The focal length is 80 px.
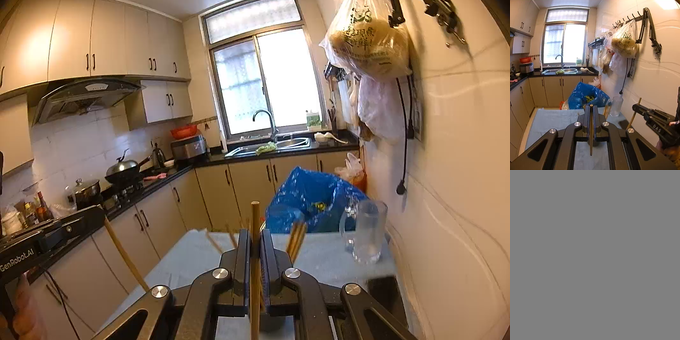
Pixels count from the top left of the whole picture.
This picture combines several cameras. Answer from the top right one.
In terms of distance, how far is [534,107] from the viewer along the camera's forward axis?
1404 mm

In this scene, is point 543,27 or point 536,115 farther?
point 543,27

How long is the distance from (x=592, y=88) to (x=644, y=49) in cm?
69.5

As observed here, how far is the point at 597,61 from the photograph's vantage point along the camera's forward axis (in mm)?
1583

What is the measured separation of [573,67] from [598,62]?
2.180 feet

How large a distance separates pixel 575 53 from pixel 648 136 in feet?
6.991

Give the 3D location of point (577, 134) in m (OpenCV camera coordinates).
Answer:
(-0.016, 0.047, 0.065)

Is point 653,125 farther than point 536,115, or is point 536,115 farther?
point 536,115

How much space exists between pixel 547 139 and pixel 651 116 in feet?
0.562

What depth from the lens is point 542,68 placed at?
4.927ft

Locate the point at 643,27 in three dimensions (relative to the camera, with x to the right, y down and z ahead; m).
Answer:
(0.384, -0.450, 0.416)

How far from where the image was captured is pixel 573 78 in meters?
1.480

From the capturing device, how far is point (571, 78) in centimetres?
146.4

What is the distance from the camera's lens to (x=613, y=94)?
103.5cm

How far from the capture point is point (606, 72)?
1.182m

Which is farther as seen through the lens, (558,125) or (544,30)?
(544,30)

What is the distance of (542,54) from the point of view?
1.660m
